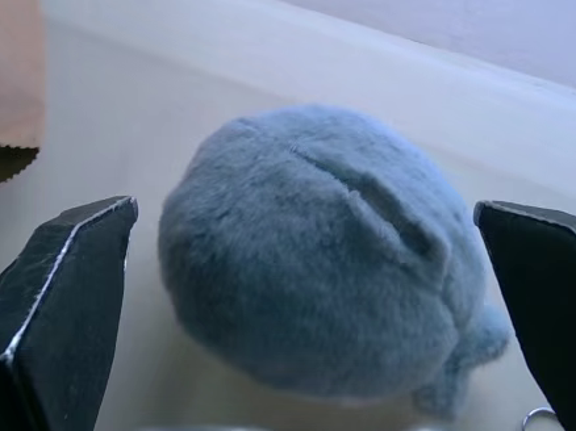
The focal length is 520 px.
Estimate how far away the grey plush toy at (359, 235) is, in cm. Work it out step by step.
Real span ≈ 5.1 cm
Endpoints: (265, 383), (415, 149)
Apparent span = sqrt((415 - 265)^2 + (383 - 149)^2) = 278 px
Depth = focal length * real span / apparent span = 520 * 5.1 / 278 = 9.5 cm
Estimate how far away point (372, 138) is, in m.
0.099
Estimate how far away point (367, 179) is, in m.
0.090
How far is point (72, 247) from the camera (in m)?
0.074
